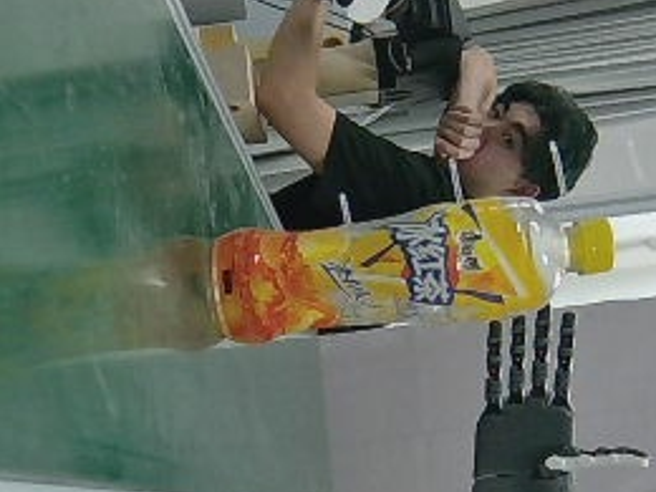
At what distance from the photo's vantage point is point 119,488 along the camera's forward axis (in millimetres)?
387

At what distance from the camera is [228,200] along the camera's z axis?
2.503 ft

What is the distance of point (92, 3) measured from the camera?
437 mm

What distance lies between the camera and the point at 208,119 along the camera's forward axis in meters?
0.700

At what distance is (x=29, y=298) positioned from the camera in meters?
0.312

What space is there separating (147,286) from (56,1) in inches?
5.14

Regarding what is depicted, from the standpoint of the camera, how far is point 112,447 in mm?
382

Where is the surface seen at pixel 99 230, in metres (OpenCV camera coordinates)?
(-0.080, -0.005, 0.405)

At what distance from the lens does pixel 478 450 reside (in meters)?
1.356

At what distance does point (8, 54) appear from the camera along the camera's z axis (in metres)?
0.325

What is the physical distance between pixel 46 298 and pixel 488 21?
8.983 feet

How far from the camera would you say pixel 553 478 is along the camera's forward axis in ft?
4.301

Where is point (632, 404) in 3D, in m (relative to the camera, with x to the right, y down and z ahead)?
(0.430, 0.227, 1.675)

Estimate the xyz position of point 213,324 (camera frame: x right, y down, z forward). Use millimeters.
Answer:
(-64, 43, 643)
